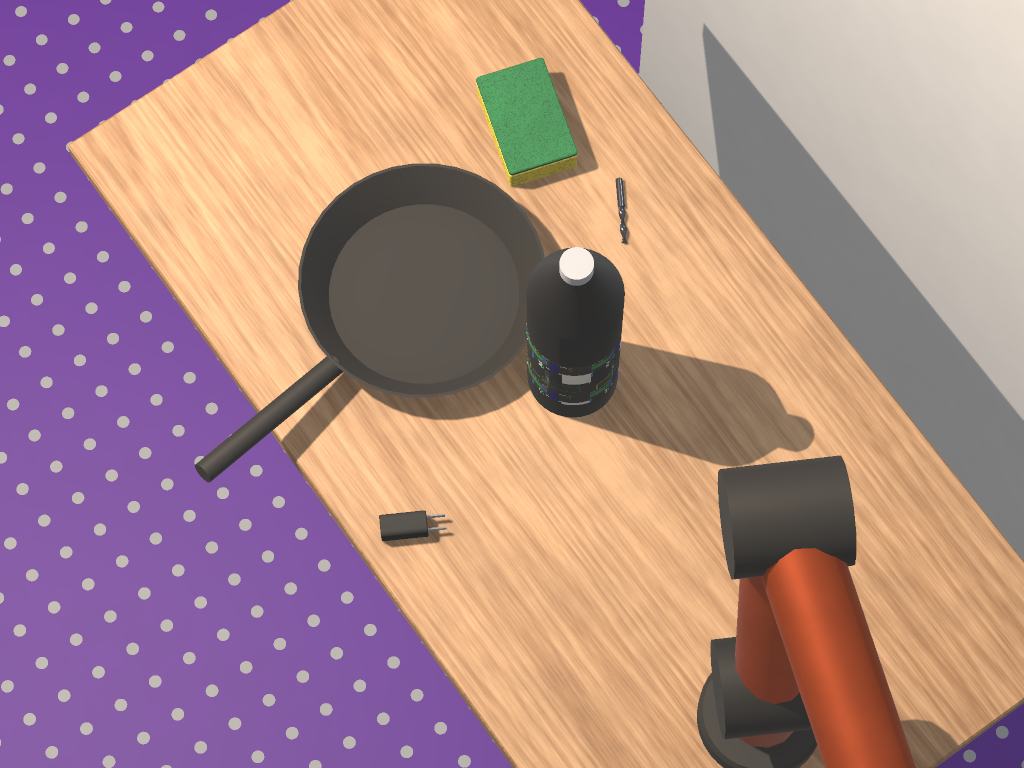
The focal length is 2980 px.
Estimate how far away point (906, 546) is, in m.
2.830
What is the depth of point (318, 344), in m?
2.849
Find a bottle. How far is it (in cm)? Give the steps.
Position in the image: (574, 331)
Opposite edges: (527, 332), (621, 332)
Span in the image = 621 - 527 = 94 px
Actual span ≈ 8.5 cm
Distance = focal length · actual span / span in the image = 2980 · 8.5 / 94 = 269.5 cm
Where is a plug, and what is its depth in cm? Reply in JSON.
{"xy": [406, 525], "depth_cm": 281.6}
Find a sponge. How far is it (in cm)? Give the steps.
Position in the image: (526, 122)
Opposite edges: (507, 68), (546, 175)
Span in the image = √((546 - 507)² + (175 - 68)²) = 114 px
Actual span ≈ 11.4 cm
Distance = focal length · actual span / span in the image = 2980 · 11.4 / 114 = 298.0 cm
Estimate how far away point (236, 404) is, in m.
3.793
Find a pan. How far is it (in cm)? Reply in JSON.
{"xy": [407, 291], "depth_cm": 290.8}
